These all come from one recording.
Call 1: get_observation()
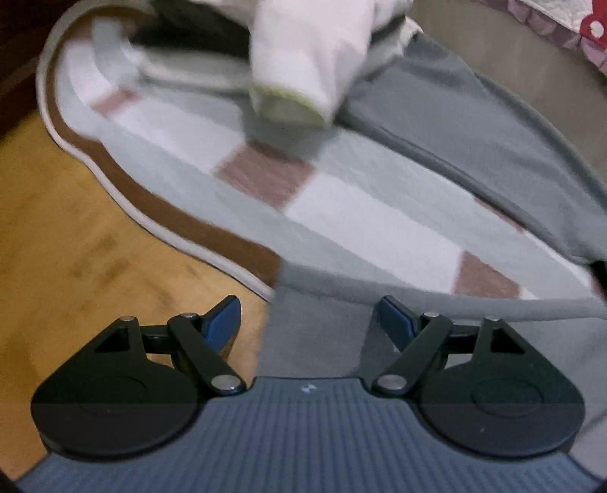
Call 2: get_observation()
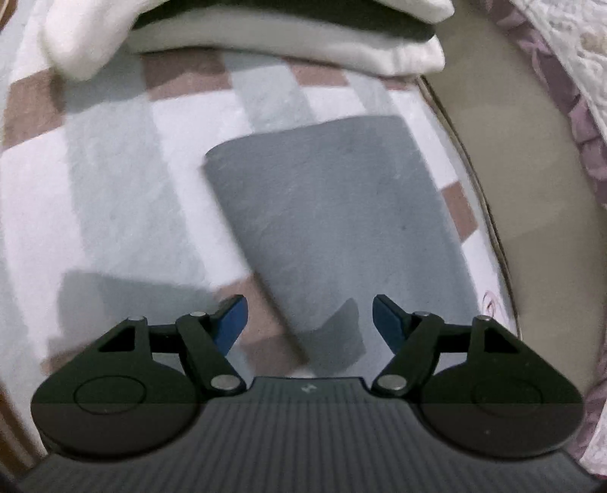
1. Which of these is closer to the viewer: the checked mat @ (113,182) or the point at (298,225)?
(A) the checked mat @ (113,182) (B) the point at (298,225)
A
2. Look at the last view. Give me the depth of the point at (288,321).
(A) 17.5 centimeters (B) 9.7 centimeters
A
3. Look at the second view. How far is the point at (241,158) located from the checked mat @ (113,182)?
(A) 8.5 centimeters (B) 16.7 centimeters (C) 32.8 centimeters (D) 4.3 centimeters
A
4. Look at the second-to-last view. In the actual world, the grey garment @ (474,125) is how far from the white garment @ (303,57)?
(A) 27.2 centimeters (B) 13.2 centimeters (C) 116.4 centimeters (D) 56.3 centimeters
A
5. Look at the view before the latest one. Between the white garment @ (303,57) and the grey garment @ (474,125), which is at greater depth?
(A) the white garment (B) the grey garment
B
